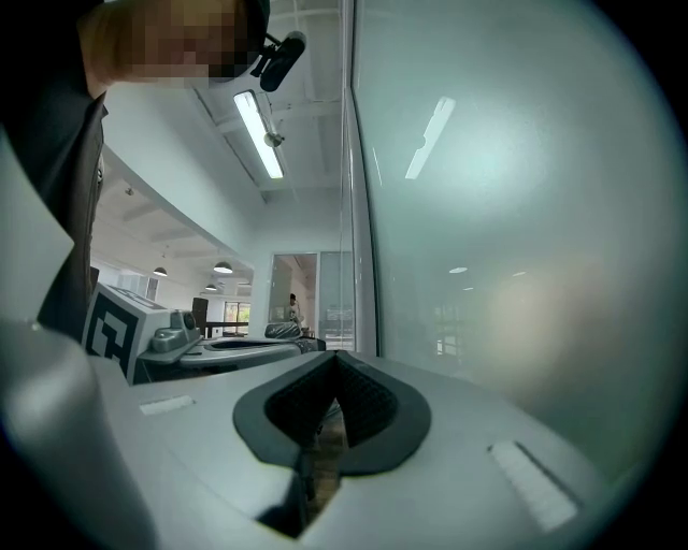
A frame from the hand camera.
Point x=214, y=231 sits 82 inches from the camera.
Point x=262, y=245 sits 123 inches from the camera.
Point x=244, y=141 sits 76 inches from the camera.
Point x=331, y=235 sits 118 inches from the camera.
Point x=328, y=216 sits 121 inches from the camera.
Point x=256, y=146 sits 59 inches from the camera.
